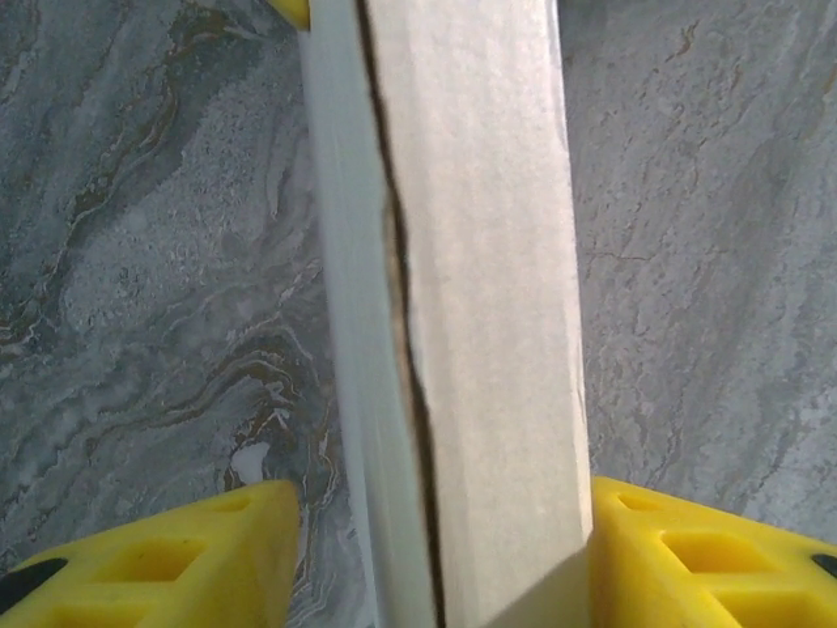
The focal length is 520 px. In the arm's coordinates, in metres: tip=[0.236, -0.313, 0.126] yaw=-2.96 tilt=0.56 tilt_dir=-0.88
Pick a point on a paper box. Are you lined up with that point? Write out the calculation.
Paper box: pixel (472, 288)
Spot straight below the gripper: (432, 508)
Error right in the image ≈ 0.013 m
Error up in the image ≈ 0.038 m
Image right, in the arm's axes = (cos(yaw), sin(yaw)) = (cos(-2.96), sin(-2.96)) = (-0.984, -0.181)
Image up, in the arm's axes = (-sin(yaw), cos(yaw)) = (0.181, -0.984)
Move = error right × image right + error up × image up = 0.013 × (-0.984, -0.181) + 0.038 × (0.181, -0.984) = (-0.006, -0.040) m
Target = tip + move = (0.236, -0.313) + (-0.006, -0.040) = (0.230, -0.353) m
Distance to move = √((-0.006)² + (-0.040)²) = 0.040 m
Lined up (within 0.02 m)? 0.040 ≥ 0.02, so no
